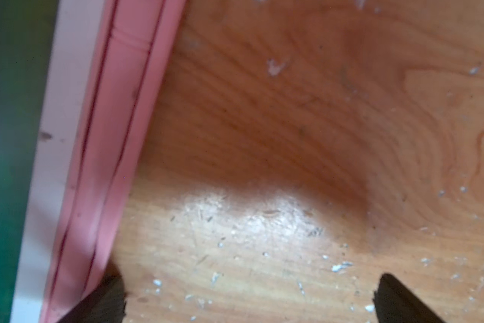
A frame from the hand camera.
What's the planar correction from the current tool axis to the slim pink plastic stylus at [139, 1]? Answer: Left 2.6 centimeters and up 8.9 centimeters
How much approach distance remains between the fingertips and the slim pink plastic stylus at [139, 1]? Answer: 0.7 centimeters
